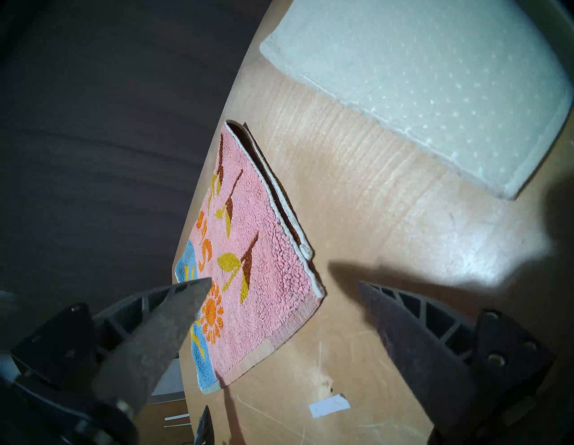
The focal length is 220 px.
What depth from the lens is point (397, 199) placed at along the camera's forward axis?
124 millimetres

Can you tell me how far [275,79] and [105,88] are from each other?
0.860 metres

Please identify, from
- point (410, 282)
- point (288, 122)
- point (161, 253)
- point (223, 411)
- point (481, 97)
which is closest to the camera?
point (481, 97)

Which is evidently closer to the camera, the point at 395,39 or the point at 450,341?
the point at 450,341

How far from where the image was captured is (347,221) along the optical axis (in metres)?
0.152

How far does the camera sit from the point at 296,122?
0.216 metres

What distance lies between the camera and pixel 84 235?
1.089m

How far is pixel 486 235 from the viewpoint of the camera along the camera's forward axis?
86mm

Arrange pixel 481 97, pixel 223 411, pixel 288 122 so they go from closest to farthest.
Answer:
pixel 481 97 < pixel 288 122 < pixel 223 411

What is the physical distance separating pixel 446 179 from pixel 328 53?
0.483ft

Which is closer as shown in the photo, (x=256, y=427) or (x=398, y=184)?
(x=398, y=184)

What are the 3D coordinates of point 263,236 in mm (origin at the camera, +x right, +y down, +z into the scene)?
(-20, 16, 214)

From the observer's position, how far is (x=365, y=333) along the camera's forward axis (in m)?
0.130

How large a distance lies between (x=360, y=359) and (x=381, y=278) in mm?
55

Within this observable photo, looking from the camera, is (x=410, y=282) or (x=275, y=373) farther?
(x=275, y=373)

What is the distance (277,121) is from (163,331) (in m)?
0.234

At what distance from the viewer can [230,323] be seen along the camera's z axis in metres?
0.269

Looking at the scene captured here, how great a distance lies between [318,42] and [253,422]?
1.344 ft

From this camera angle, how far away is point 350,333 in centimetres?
13.9

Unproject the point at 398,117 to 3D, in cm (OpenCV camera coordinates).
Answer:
(6.6, -6.0, 11.7)

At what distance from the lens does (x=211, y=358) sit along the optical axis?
1.022 feet

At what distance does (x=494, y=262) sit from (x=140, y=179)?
1.240 m

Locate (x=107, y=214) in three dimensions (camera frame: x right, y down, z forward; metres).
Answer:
(-0.945, -0.034, 1.063)
